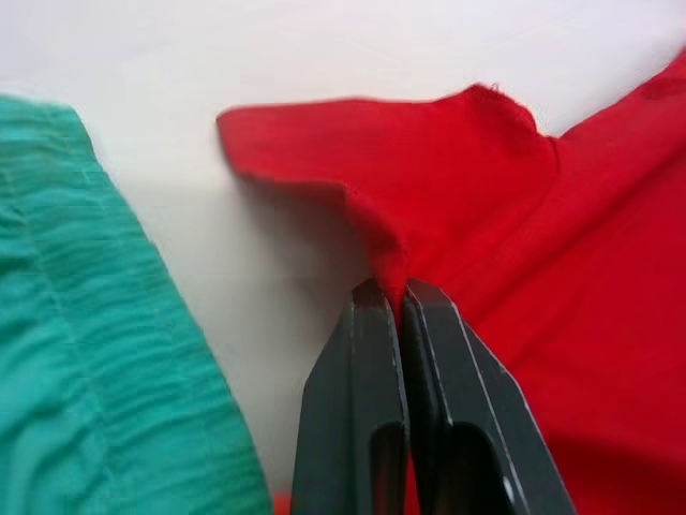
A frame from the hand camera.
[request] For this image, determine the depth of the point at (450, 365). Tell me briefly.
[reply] The point at (450, 365) lies at roughly 6.3 cm from the camera.
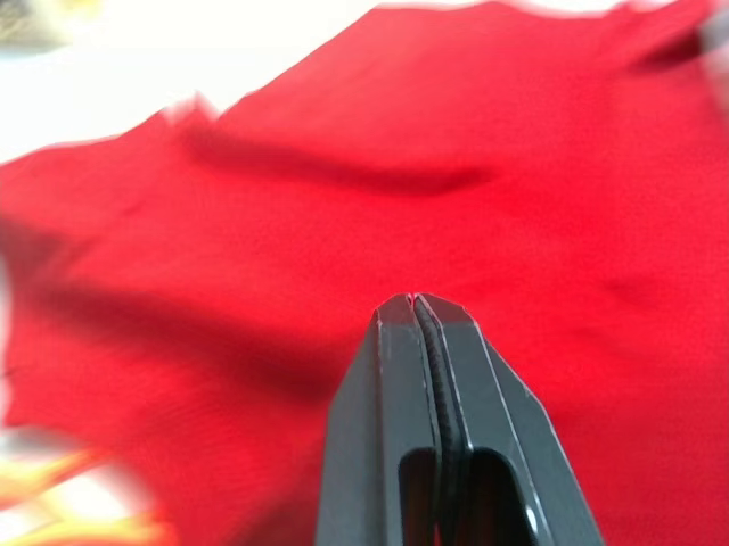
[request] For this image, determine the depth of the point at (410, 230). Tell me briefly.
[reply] The point at (410, 230) lies at roughly 14.7 cm from the camera.
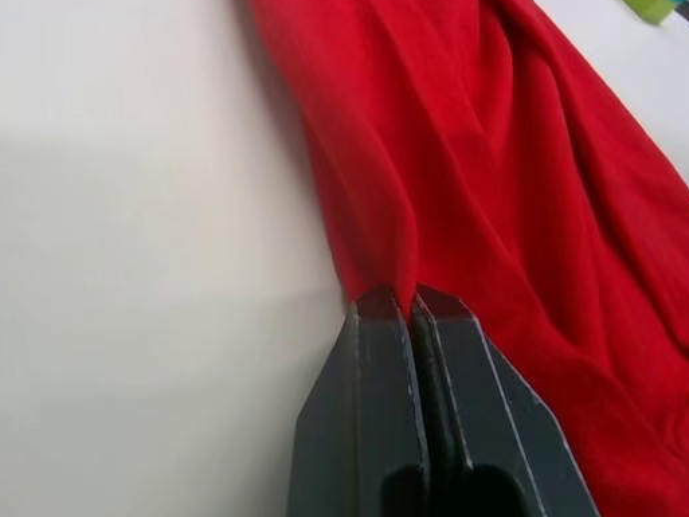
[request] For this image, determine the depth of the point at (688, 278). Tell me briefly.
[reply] The point at (688, 278) lies at roughly 16.7 cm from the camera.
